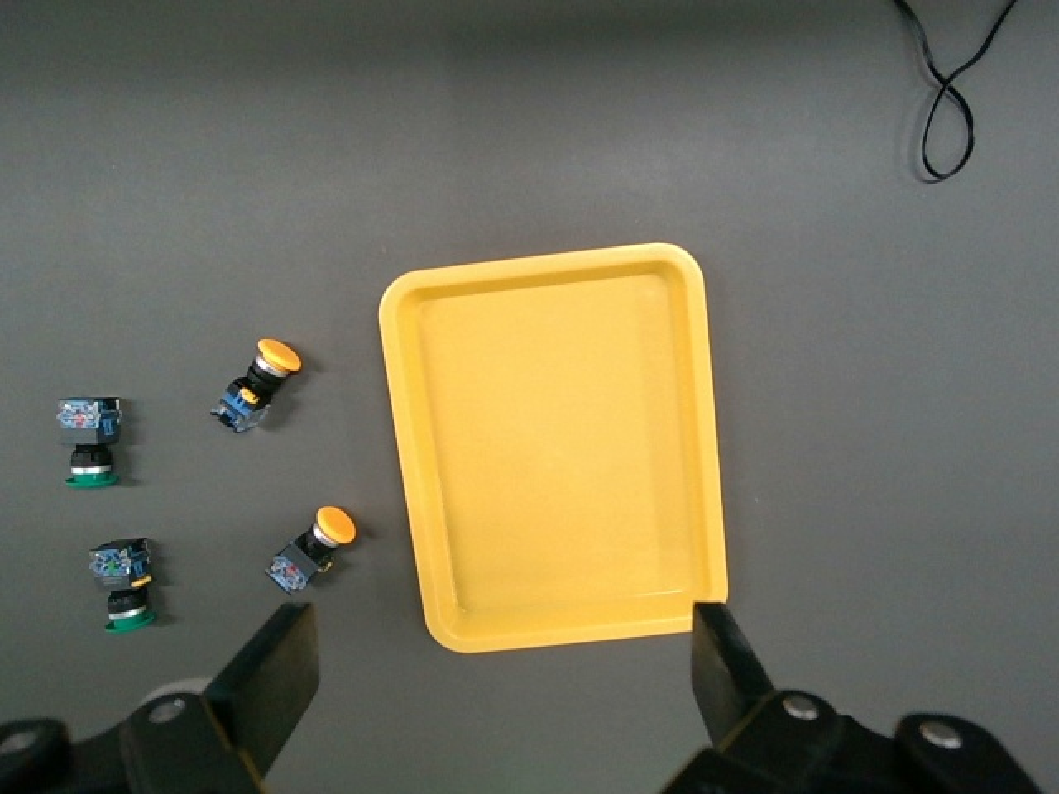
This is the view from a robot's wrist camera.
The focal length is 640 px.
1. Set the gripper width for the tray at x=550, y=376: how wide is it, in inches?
10.4 inches
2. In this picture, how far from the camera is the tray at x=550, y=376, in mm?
554 millimetres
